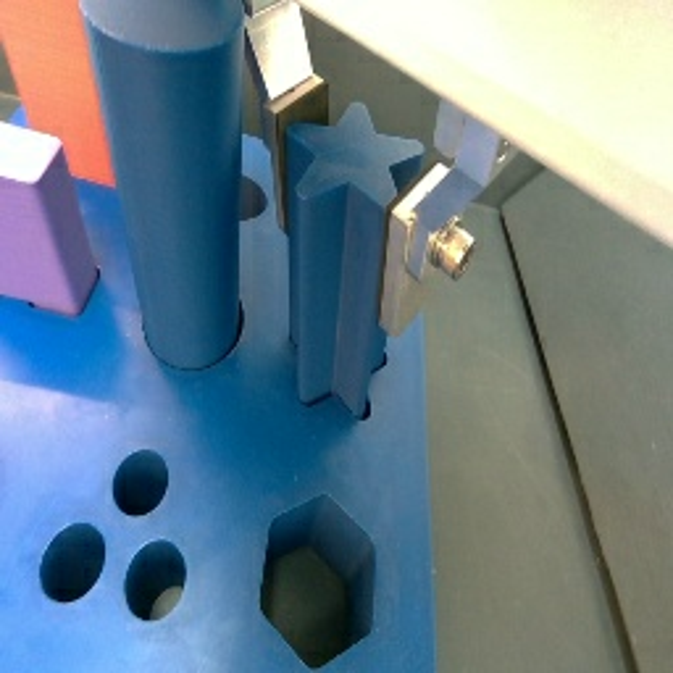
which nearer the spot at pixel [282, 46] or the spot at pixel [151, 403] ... The spot at pixel [282, 46].
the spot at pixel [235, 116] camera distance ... 12.2 cm.
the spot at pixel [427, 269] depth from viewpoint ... 11.3 cm.
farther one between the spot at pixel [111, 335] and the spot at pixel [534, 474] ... The spot at pixel [534, 474].
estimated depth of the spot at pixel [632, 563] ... 20.9 cm.
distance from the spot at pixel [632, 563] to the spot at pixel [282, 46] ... 24.5 cm.
